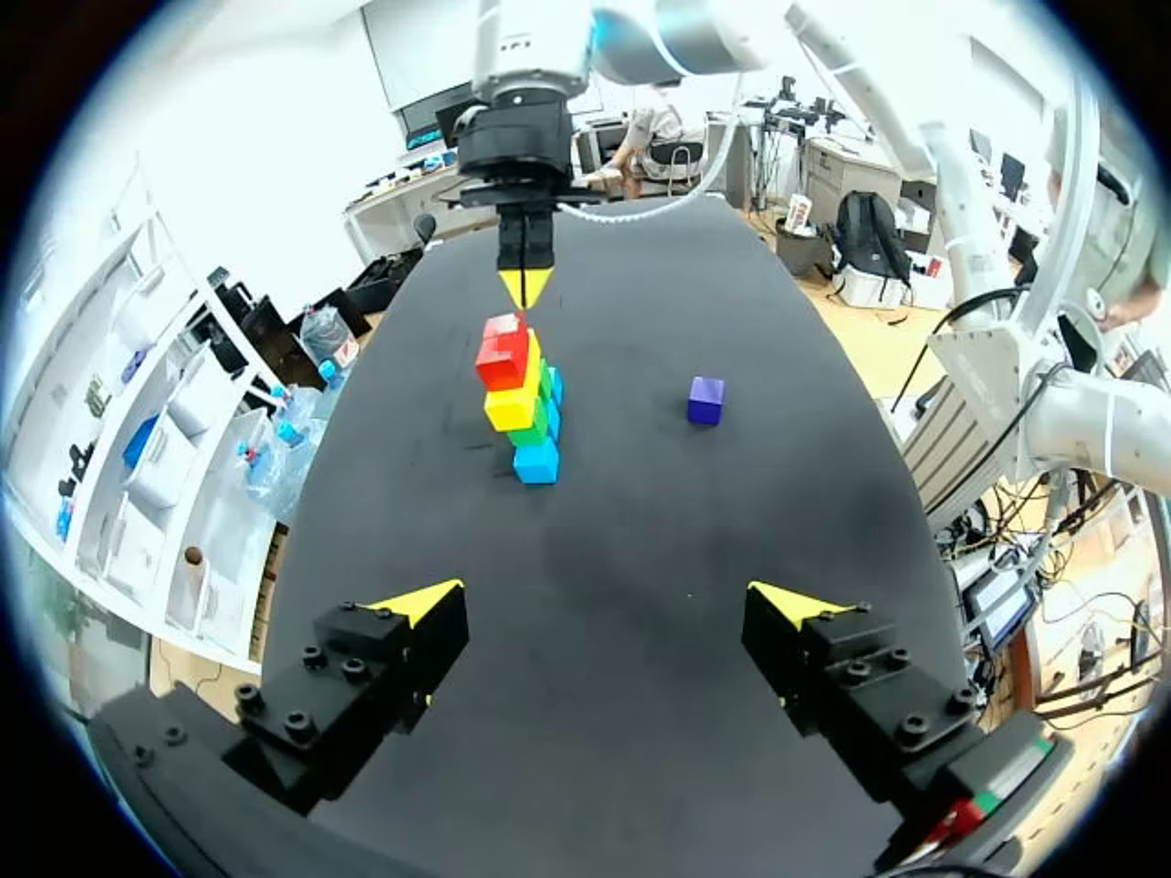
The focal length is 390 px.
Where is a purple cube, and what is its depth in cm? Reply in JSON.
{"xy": [705, 403], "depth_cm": 33.1}
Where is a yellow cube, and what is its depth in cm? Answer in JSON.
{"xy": [509, 410], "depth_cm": 28.5}
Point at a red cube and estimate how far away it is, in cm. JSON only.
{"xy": [502, 361], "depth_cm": 26.6}
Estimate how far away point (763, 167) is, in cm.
200.9
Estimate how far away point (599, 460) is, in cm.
34.7
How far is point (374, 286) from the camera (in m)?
2.031
